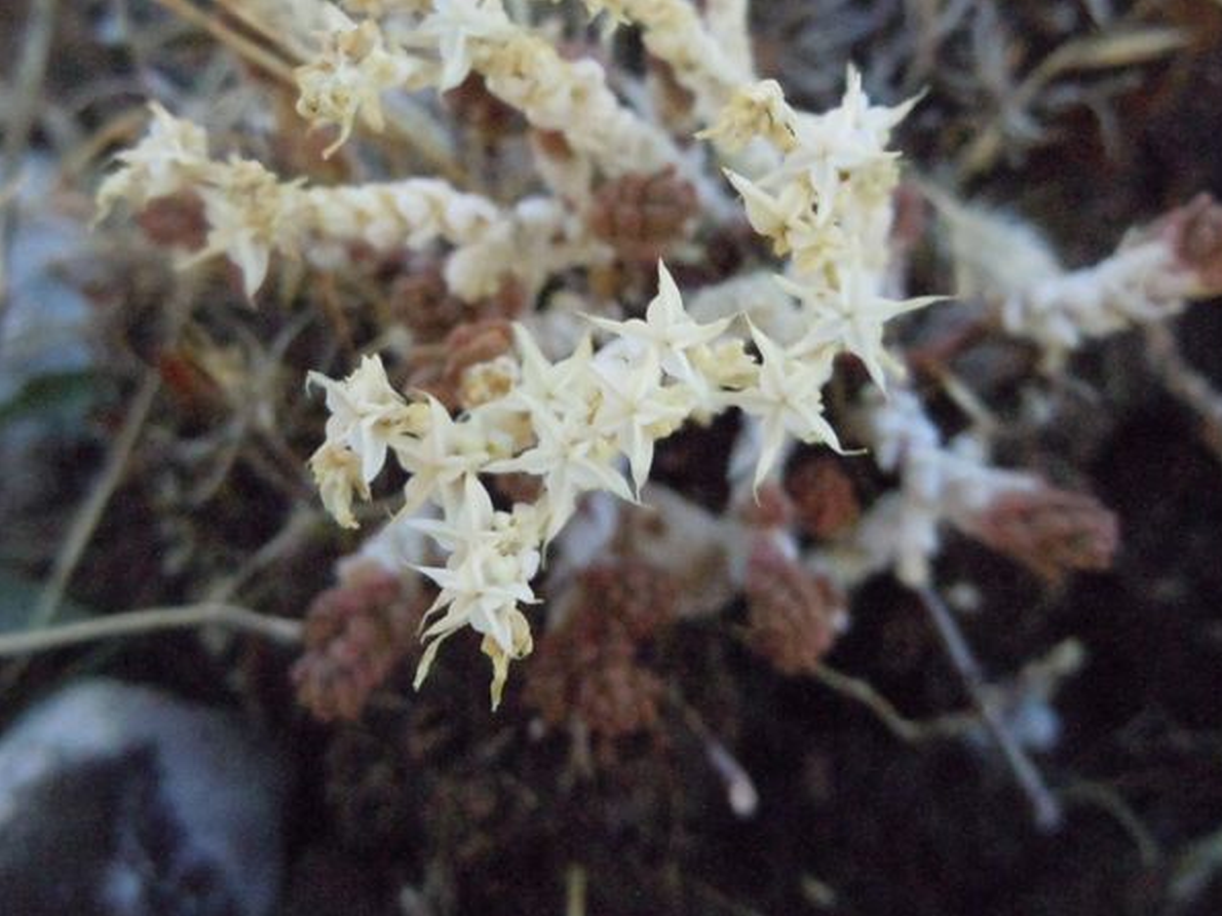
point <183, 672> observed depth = 20.7 cm.
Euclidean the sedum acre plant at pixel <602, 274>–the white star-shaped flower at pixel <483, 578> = 4.5 cm.
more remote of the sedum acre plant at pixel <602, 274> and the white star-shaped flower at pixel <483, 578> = The sedum acre plant.
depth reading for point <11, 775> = 19.6 cm.
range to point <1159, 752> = 20.1 cm.
